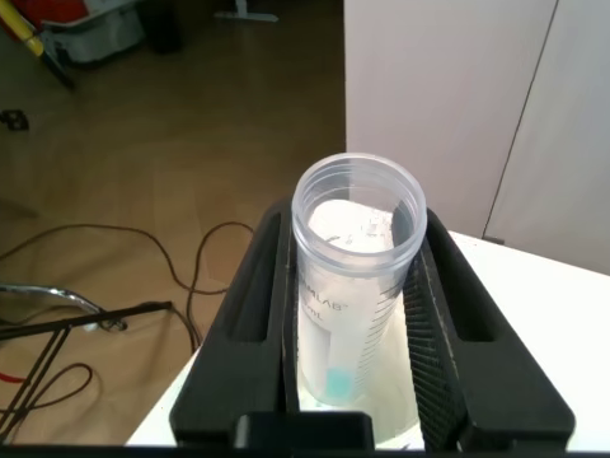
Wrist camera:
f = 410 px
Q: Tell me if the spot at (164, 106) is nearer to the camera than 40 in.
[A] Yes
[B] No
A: B
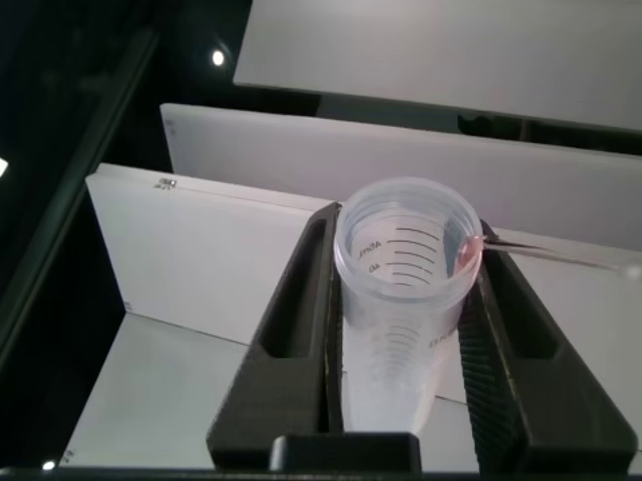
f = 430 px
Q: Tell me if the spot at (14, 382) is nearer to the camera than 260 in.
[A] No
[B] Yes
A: B
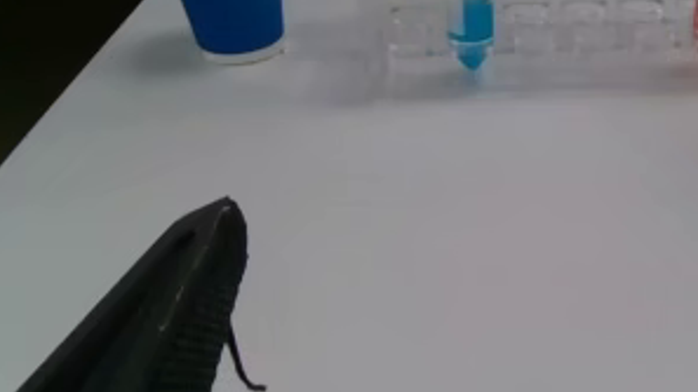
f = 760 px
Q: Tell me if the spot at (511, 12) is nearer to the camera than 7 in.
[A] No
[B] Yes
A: A
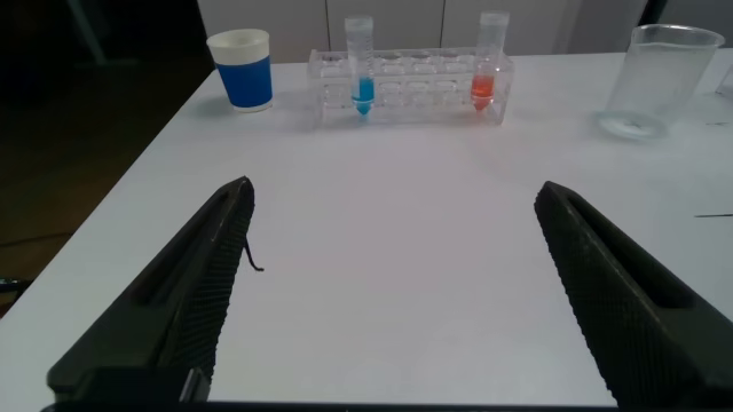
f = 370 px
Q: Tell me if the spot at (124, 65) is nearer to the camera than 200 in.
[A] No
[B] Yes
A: B
